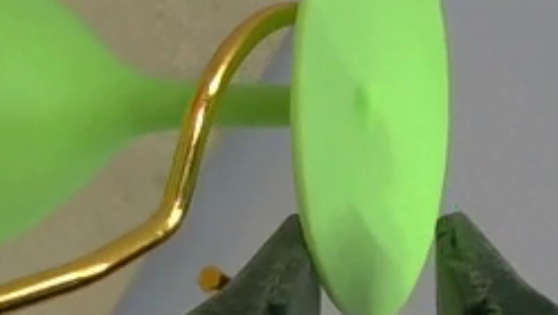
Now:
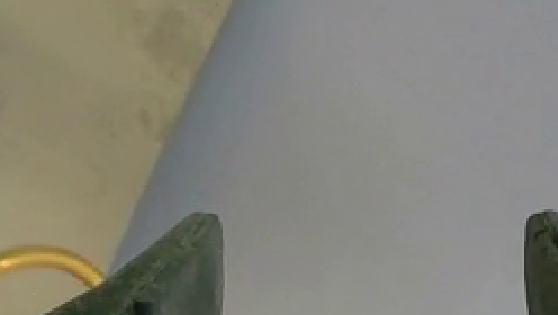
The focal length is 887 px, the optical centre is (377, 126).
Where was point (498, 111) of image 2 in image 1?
[537, 249]
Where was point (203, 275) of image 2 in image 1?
on the gripper
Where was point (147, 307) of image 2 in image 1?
on the gripper
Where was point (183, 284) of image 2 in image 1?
on the gripper
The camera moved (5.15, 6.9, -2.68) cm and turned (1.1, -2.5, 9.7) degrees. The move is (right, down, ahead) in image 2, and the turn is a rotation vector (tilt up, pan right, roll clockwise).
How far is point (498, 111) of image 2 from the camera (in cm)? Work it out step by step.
Same point in image 1: (537, 249)
Lens distortion: small
Corrected for the turn = (537, 249) rotated by (-1.1, 2.5, -9.7) degrees = (598, 235)
Parallax in y = 235 - 111 = 124 px
Pixels from centre = 235 - 126 = 109 px
Depth = (focal length × move down - pixels from centre × move ahead) / parallax = (887 × 6.9 - 109 × (-2.68)) / 124 = (6120.3 - (-292.12)) / 124 = 6412.42 / 124 = 51.7 cm
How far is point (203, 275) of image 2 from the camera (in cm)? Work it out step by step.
Same point in image 1: it moves with the camera, so can't triangulate
Depth ≈ 13.0 cm
